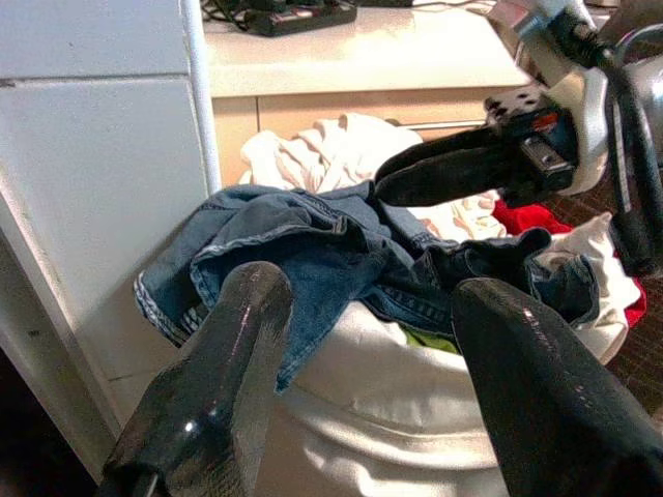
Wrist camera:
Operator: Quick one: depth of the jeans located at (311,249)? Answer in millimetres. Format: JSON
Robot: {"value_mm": 292}
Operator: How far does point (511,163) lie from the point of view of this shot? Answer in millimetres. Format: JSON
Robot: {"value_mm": 214}
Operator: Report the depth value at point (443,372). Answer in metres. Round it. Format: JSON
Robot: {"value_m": 0.26}
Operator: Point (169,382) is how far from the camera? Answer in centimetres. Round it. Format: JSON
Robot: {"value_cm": 6}
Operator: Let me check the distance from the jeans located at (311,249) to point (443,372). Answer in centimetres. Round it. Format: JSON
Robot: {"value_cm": 12}
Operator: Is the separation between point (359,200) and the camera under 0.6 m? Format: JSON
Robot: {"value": true}
